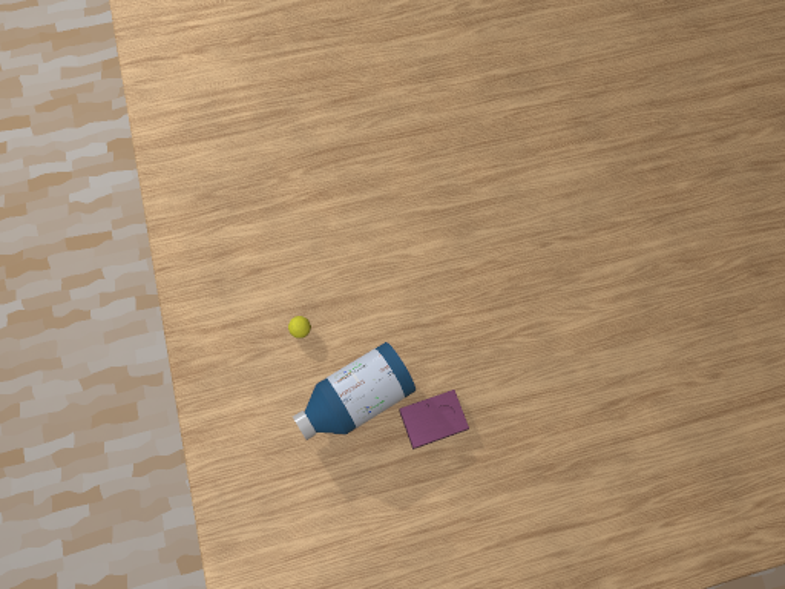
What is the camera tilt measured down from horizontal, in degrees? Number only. 70
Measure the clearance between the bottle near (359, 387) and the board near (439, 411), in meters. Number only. 0.009
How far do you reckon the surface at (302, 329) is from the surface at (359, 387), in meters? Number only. 0.109
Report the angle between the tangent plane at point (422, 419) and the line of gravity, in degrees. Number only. 90
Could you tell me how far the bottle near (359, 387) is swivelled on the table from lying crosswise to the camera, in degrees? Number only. 32
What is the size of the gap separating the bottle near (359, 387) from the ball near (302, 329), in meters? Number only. 0.062
